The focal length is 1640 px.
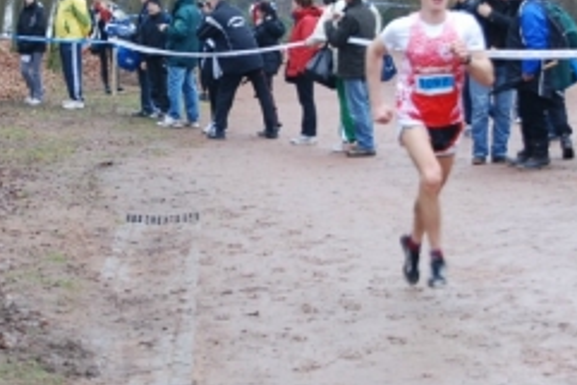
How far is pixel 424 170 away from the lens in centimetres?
1070

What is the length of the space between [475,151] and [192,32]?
639 cm

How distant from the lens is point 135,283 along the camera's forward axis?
12.5 meters

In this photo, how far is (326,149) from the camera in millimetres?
21271

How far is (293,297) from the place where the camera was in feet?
37.7

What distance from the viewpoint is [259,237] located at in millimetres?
14099

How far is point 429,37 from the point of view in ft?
35.6

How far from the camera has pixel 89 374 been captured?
9.40 metres

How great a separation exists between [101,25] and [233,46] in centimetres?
1099

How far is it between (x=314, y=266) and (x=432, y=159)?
2.14 m

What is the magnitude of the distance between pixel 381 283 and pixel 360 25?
8.60 meters

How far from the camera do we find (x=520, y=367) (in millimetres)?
9146

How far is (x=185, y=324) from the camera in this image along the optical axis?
426 inches

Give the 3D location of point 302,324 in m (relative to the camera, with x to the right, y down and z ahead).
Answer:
(0.09, 0.84, 10.64)

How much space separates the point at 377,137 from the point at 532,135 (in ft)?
15.8

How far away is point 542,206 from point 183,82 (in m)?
10.7

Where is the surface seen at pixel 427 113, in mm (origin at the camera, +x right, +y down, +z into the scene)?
(905, -520, 10883)

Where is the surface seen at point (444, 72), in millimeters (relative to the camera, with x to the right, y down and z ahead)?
(1010, -783, 10829)
